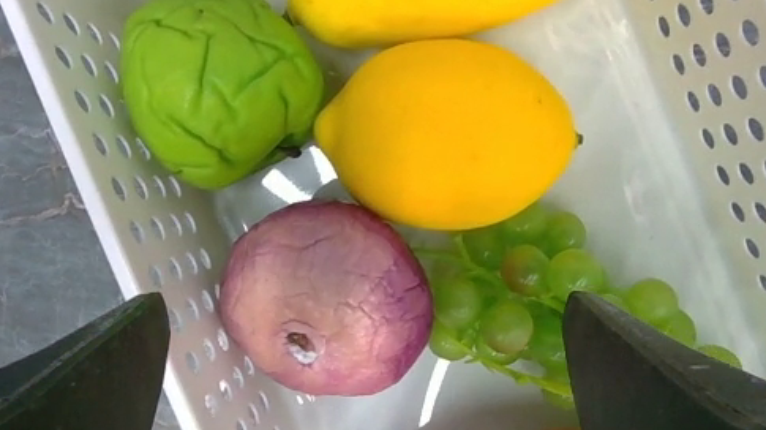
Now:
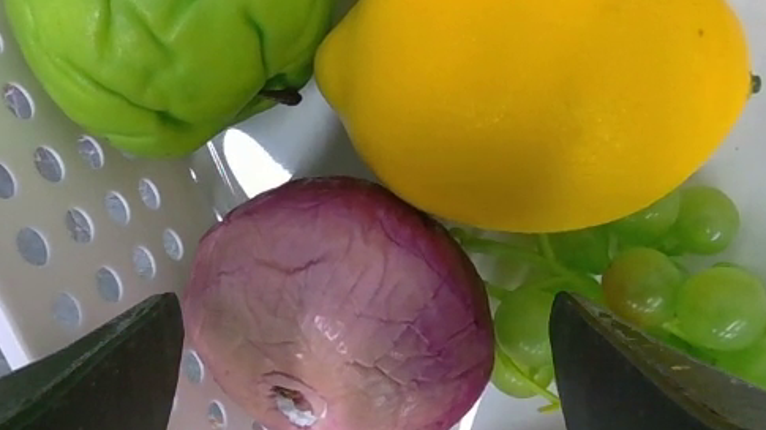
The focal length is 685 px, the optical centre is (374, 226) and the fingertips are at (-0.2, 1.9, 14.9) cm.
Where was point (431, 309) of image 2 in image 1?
[392, 271]
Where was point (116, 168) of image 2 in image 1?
[171, 200]
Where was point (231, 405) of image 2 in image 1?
[248, 366]
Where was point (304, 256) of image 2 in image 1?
[312, 238]
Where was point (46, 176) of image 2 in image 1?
[139, 194]
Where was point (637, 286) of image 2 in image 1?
[522, 268]
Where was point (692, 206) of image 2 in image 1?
[555, 222]
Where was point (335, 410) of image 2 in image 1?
[331, 345]
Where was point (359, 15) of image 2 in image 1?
[342, 97]
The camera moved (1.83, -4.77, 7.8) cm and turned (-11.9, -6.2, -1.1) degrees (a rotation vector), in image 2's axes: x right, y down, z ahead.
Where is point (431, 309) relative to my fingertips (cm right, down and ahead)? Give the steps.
Same point in image 1: (392, 271)
Lens distortion: small
Corrected for the turn = (392, 271) rotated by (11.9, 6.2, 1.1) degrees = (468, 129)
Shift in y = 129 - 309 = -180 px
Pixels from centre = 129 - 226 = -97 px
Depth = (focal length * move down - pixels from centre * move ahead) / shift = (685 * (-4.77) - (-97) * 7.8) / (-180) = (-3267.45 - (-756.6)) / (-180) = -2510.85 / (-180) = 13.9 cm
Right of the camera = (x - centre x) * depth / focal length = (431 - 374) * 13.9 / 685 = 1.2 cm
Down from the camera = (y - centre y) * depth / focal length = (309 - 226) * 13.9 / 685 = 1.7 cm
Offset = (right, down, depth) - fingertips = (1.2, 1.7, 13.9) - (-0.2, 1.9, 14.9) = (1.4, -0.2, -1.0) cm
Between the fingers? yes
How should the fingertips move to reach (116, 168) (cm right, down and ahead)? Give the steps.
Same point in image 1: (171, 200)
Lens distortion: small
Corrected for the turn = (171, 200) rotated by (11.9, 6.2, 1.1) degrees = (247, 53)
Shift in x = 247 - 116 = 131 px
Pixels from centre = 247 - 374 = -127 px
Depth = (focal length * move right - pixels from centre * move ahead) / shift = (685 * 1.83 - (-127) * 7.8) / 131 = (1253.55 - (-990.6)) / 131 = 2244.15 / 131 = 17.1 cm
Right of the camera = (x - centre x) * depth / focal length = (116 - 374) * 17.1 / 685 = -6.4 cm
Down from the camera = (y - centre y) * depth / focal length = (168 - 226) * 17.1 / 685 = -1.4 cm
Offset = (right, down, depth) - fingertips = (-6.4, -1.4, 17.1) - (-0.2, 1.9, 14.9) = (-6.2, -3.3, 2.2) cm
Between the fingers? no
